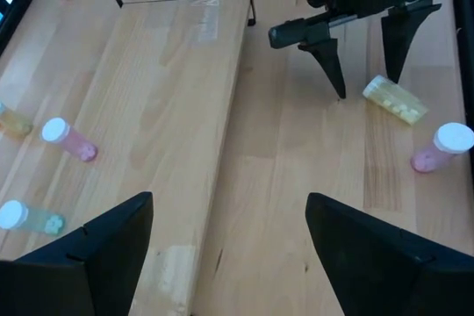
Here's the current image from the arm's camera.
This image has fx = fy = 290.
1. sideways offset the small bottle at 455,136 vs gripper
(in m) Round it. Format: JSON Use signs: + is left.
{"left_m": -0.20}
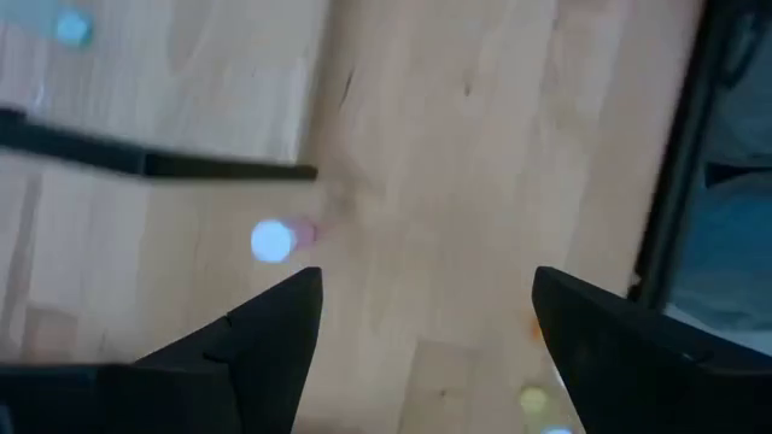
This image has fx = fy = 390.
2. sideways offset the small bottle at 60,25 vs gripper
(in m) Round it. Format: JSON Count left as positive.
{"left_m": 0.23}
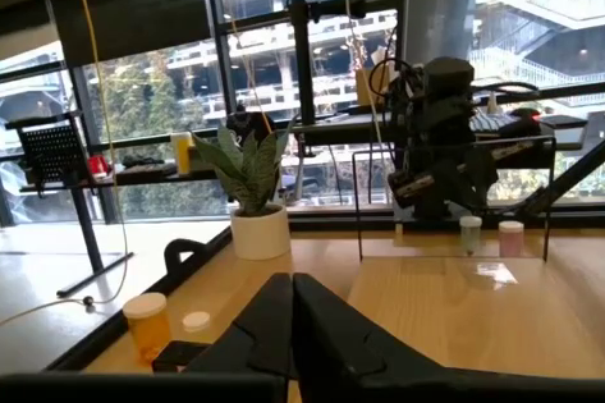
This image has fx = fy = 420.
3. sideways offset the white cap at 146,303 vs gripper
(in m) Round it. Format: JSON Count left as positive.
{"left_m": 0.12}
